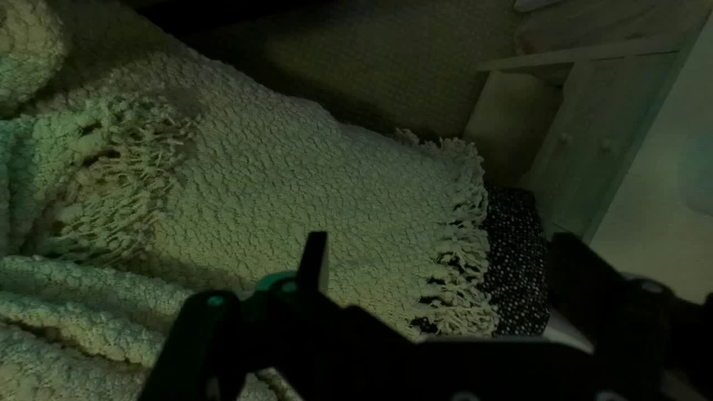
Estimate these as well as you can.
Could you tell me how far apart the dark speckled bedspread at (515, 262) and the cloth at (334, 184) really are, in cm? 28.2 centimeters
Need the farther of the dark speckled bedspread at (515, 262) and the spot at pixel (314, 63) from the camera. The spot at pixel (314, 63)
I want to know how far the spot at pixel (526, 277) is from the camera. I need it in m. 0.577 meters
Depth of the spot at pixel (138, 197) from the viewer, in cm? 44.0 centimeters
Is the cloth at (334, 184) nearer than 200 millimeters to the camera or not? No
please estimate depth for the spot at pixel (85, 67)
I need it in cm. 48.8 centimeters
